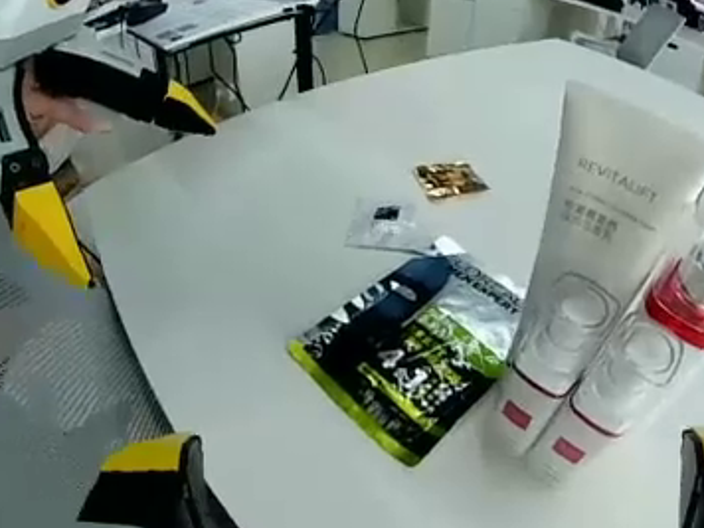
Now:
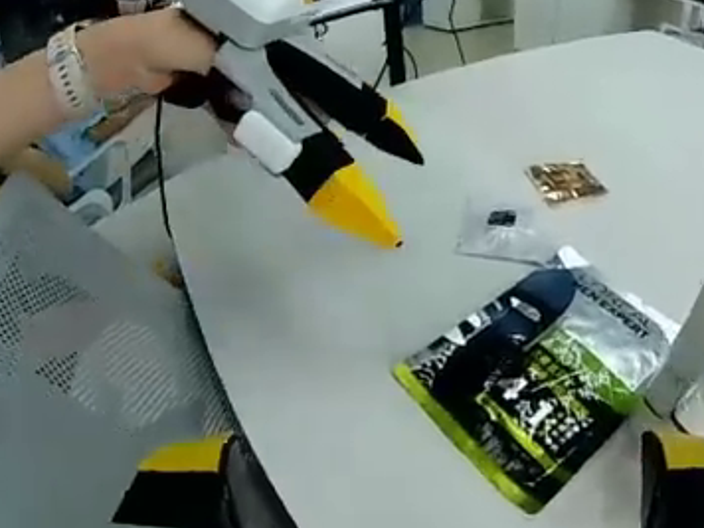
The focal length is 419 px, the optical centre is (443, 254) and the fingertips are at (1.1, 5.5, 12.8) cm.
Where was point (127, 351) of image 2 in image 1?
[56, 352]
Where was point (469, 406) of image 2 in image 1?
[353, 375]
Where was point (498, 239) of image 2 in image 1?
[382, 232]
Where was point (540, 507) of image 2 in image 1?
[419, 460]
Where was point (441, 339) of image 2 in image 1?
[328, 318]
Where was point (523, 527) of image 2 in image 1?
[404, 478]
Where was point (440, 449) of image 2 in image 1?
[328, 414]
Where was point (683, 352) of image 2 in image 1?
[525, 314]
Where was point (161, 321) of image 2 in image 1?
[84, 322]
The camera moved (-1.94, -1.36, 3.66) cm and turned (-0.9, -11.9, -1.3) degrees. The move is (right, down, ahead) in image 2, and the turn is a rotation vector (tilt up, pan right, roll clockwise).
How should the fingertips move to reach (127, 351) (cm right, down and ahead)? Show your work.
Same point in image 1: (56, 352)
Lens distortion: too large to triangulate
Estimated depth ~ 21.2 cm
Right of the camera ~ -20.7 cm
Down from the camera ~ 6.3 cm
Offset = (right, down, depth) - fingertips = (-20.7, 6.3, 21.2) - (1.1, 5.5, 12.8) = (-21.8, 0.8, 8.4) cm
Between the fingers? no
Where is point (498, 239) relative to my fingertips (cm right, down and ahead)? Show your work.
Same point in image 1: (382, 232)
Lens distortion: small
Corrected for the turn = (382, 232) rotated by (0.9, 11.9, 1.3) degrees = (470, 225)
Parallax in x = 470 - 498 = -28 px
Pixels from centre = 470 - 443 = 27 px
Depth = (focal length * move right - pixels from centre * move ahead) / parallax = (419 * (-1.94) - 27 * 3.66) / (-28) = (-812.86 - 98.82) / (-28) = -911.68 / (-28) = 32.6 cm
Right of the camera = (x - centre x) * depth / focal length = (498 - 443) * 32.6 / 419 = 4.3 cm
Down from the camera = (y - centre y) * depth / focal length = (239 - 254) * 32.6 / 419 = -1.2 cm
Offset = (right, down, depth) - fingertips = (4.3, -1.2, 32.6) - (1.1, 5.5, 12.8) = (3.2, -6.7, 19.8) cm
Between the fingers? no
